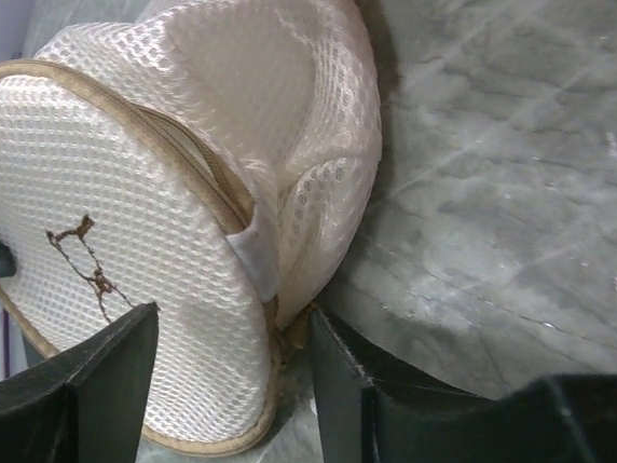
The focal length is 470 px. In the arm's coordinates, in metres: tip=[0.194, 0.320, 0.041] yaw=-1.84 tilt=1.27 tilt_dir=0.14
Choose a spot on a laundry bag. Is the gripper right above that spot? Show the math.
Laundry bag: at (167, 148)
Where the gripper would land: (233, 315)
Offset right in the picture ≈ 0.018 m (measured parallel to the ground, though from here the point appears left of the landing spot)
Offset up in the picture ≈ 0.041 m
Picture right, in the arm's axes = (cos(yaw), sin(yaw)) = (cos(-1.84), sin(-1.84)) = (-0.266, -0.964)
Picture up, in the arm's axes = (-sin(yaw), cos(yaw)) = (0.964, -0.266)
Move = offset right × picture right + offset up × picture up = 0.018 × (-0.266, -0.964) + 0.041 × (0.964, -0.266) = (0.035, -0.028) m
Target = tip + move = (0.194, 0.320) + (0.035, -0.028) = (0.229, 0.292) m
Length of the move = √(0.035² + (-0.028)²) = 0.045 m
Lined up (within 0.02 m)? 0.045 ≥ 0.02, so no
